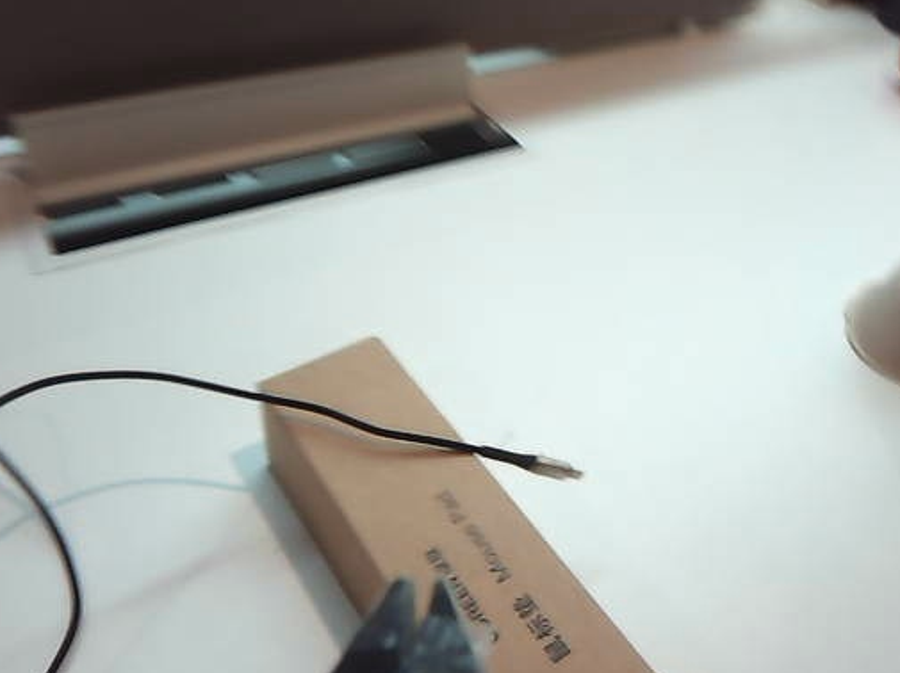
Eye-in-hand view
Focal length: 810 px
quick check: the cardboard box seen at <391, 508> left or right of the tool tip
Left, no doubt.
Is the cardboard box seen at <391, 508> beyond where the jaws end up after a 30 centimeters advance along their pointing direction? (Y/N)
N
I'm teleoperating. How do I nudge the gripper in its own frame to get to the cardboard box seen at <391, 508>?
Move the gripper 3.9 centimeters left, 17.0 centimeters down and 19.1 centimeters forward.
